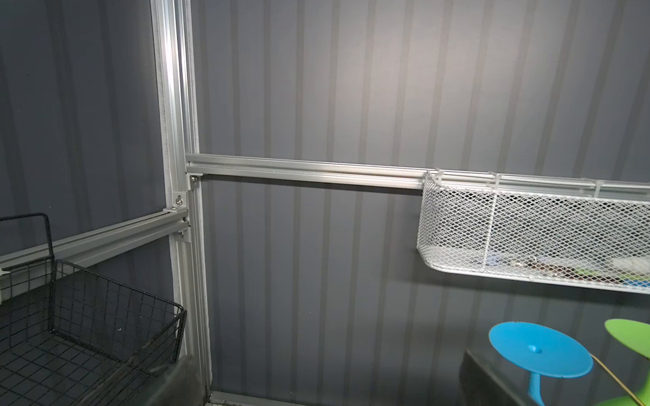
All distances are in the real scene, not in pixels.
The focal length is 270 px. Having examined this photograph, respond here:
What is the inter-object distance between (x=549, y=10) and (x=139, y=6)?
1.955 feet

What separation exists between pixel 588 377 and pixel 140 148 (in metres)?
0.861

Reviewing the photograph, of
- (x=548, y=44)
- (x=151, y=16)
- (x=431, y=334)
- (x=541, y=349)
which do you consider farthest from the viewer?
(x=431, y=334)

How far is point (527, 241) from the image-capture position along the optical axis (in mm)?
346

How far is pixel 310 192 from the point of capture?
19.34 inches

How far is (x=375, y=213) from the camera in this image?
1.574ft

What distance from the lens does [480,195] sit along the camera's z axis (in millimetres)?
327

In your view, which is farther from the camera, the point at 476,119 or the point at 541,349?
the point at 476,119

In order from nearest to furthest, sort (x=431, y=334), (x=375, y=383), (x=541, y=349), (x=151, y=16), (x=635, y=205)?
(x=541, y=349) → (x=635, y=205) → (x=151, y=16) → (x=431, y=334) → (x=375, y=383)

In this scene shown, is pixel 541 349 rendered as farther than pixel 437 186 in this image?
No

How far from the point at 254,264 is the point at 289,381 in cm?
25.7

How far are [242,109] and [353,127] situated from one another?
0.199 meters

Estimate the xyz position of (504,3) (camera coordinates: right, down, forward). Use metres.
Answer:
(0.261, -0.270, 0.399)

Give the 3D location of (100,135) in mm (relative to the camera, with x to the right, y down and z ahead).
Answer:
(-294, -81, 360)

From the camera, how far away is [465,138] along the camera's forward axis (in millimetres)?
437

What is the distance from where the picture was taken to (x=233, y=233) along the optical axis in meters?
0.527

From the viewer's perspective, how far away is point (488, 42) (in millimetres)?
410

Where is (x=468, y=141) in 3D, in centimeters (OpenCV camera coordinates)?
(23.4, -9.3, 43.7)

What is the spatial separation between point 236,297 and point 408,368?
374mm

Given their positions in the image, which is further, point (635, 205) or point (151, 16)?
point (151, 16)

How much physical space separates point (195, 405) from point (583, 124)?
57.0cm

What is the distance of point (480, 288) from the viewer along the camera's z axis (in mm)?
475

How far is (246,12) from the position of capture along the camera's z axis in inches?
18.12
